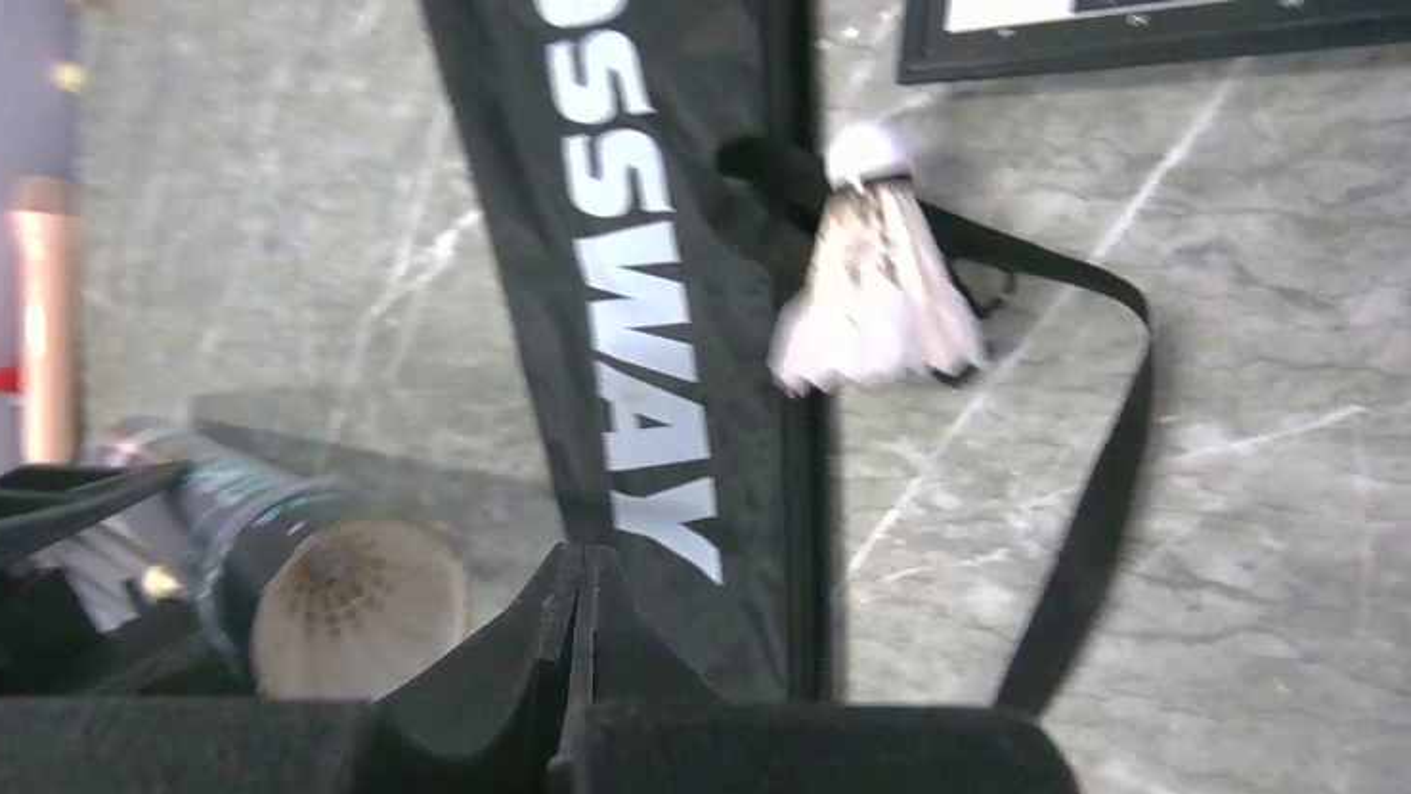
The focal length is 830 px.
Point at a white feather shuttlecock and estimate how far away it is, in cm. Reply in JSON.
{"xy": [878, 324], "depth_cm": 28.8}
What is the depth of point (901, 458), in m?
0.31
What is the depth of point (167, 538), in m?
0.34
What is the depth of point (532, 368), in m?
0.39
